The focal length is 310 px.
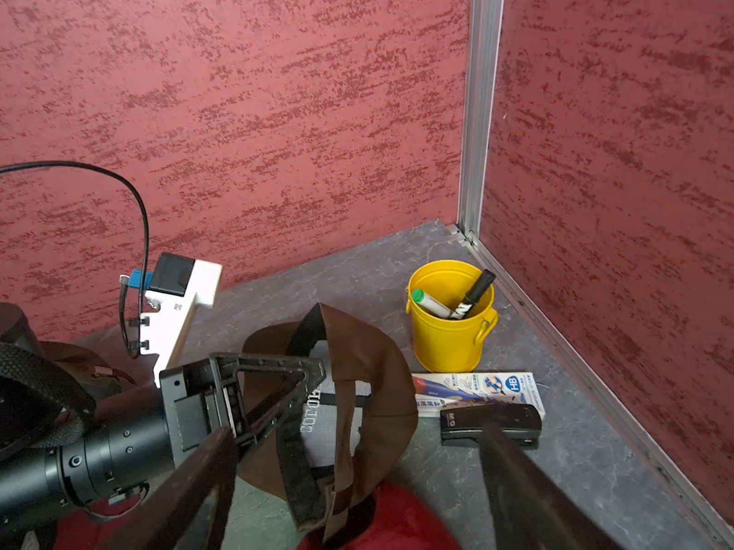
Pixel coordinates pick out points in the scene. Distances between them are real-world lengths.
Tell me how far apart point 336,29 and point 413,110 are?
15.9cm

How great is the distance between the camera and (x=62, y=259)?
0.48 m

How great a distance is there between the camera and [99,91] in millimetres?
366

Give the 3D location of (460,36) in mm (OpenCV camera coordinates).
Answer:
(136, -326, 453)

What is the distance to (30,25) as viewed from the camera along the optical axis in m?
0.32

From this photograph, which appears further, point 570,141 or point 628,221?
point 570,141

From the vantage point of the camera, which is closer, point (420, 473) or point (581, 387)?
point (420, 473)

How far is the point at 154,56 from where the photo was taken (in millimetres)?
362

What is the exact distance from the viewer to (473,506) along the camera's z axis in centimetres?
32.3

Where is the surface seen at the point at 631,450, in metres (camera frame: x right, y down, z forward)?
(0.275, 0.171, 0.337)

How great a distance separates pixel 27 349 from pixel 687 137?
1.581ft

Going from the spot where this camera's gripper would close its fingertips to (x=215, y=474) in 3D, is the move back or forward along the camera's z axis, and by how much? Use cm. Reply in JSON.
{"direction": "back", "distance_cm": 2.0}

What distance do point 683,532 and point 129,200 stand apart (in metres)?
0.74

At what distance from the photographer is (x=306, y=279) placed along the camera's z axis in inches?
23.00

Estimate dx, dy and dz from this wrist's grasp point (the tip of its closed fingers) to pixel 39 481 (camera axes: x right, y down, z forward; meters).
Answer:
(-0.184, 0.059, 0.072)

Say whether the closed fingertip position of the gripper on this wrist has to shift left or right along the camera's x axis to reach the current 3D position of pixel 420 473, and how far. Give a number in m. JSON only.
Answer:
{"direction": "right", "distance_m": 0.057}

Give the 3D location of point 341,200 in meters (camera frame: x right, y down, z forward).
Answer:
(-0.048, -0.126, 0.553)

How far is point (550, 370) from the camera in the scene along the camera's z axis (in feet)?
1.33

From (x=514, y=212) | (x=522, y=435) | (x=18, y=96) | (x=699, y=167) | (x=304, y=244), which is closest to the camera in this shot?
(x=699, y=167)

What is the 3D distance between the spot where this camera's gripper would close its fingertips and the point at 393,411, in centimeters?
21.4

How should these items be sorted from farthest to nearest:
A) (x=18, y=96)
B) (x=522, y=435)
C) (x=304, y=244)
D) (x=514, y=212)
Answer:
(x=304, y=244) > (x=514, y=212) > (x=18, y=96) > (x=522, y=435)

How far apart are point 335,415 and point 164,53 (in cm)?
47.3

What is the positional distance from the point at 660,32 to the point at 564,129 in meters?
0.12

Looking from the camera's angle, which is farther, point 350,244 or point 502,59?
point 350,244

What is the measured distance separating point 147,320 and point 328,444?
0.26 m

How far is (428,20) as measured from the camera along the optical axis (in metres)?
0.43

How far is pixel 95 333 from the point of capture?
0.56 m
